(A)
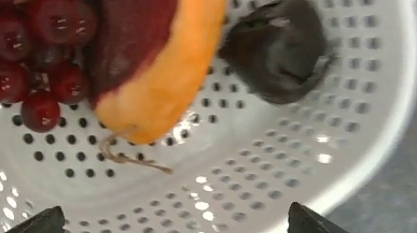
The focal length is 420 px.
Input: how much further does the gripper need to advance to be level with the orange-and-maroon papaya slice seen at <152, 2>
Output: Still 5.0 in.
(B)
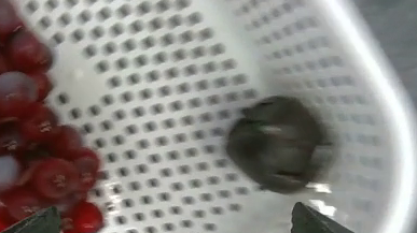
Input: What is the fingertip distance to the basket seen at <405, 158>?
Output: It's 4.9 in.
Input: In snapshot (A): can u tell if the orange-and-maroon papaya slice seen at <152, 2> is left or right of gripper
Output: Confirmed: left.
